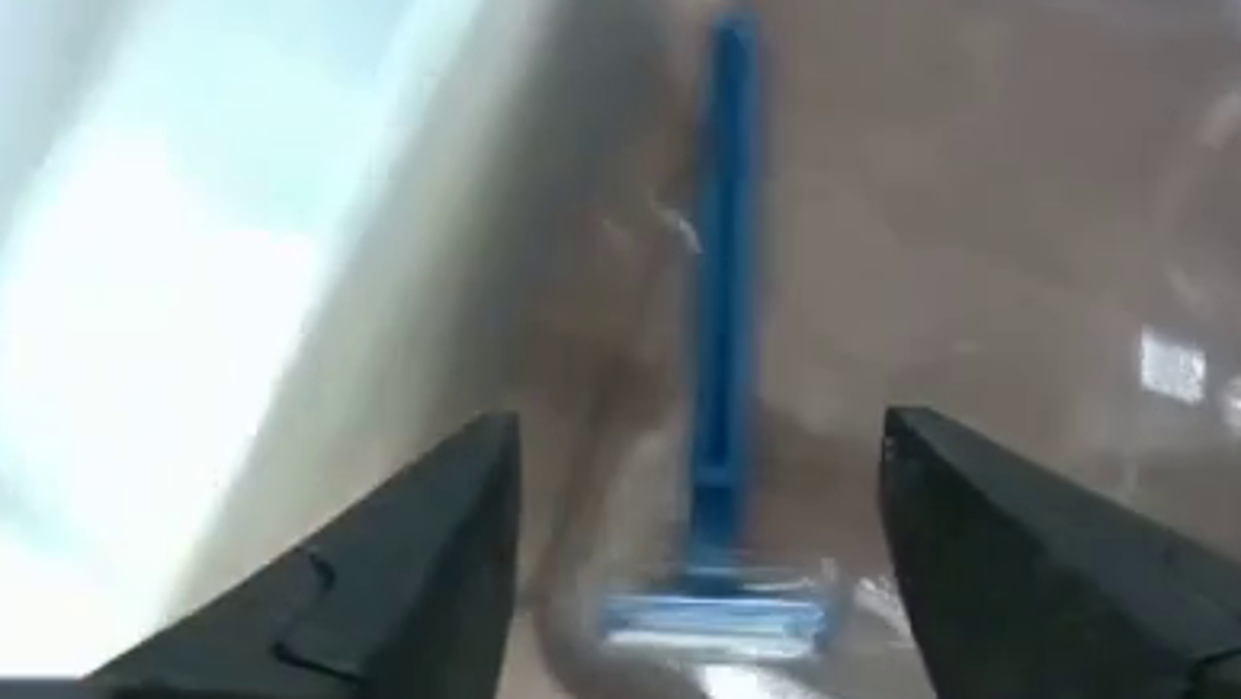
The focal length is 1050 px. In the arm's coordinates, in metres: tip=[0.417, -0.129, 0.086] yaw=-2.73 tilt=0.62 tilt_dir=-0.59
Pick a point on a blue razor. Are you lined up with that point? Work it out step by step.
Blue razor: at (723, 328)
Where the gripper would land if lowered vertically: (852, 462)
Gap right in the picture ~ -0.022 m
Gap up in the picture ~ 0.024 m
Picture right, in the arm's axes = (cos(yaw), sin(yaw)) = (cos(-2.73), sin(-2.73)) = (-0.916, -0.400)
Picture up, in the arm's axes = (-sin(yaw), cos(yaw)) = (0.400, -0.916)
Move = gap right * picture right + gap up * picture up = -0.022 * (-0.916, -0.400) + 0.024 * (0.400, -0.916) = (0.030, -0.013) m
Target = tip + move = (0.417, -0.129) + (0.030, -0.013) = (0.447, -0.142) m
Distance to move = sqrt(0.030**2 + (-0.013)**2) = 0.033 m
Lined up (within 0.02 m)? 0.033 >= 0.02, so no
